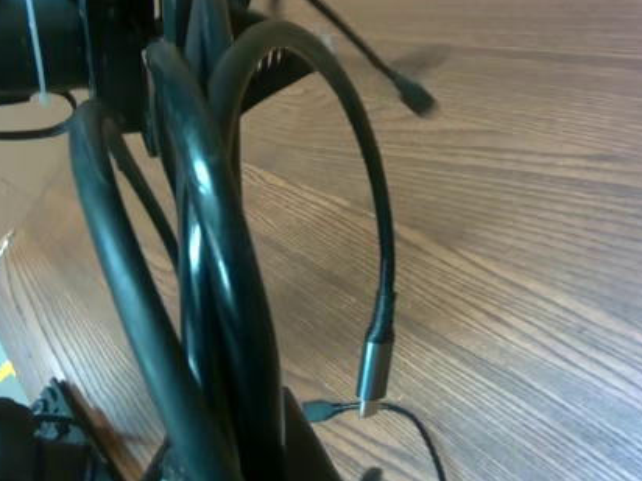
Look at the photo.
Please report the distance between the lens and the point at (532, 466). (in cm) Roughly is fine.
36
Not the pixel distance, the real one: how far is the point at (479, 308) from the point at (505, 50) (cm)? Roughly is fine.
27
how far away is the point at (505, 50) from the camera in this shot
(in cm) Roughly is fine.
53
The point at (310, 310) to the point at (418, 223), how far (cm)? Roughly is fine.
13
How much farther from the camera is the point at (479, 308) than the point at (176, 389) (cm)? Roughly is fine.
36
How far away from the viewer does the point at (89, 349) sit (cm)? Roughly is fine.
63
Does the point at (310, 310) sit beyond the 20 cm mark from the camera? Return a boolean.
True
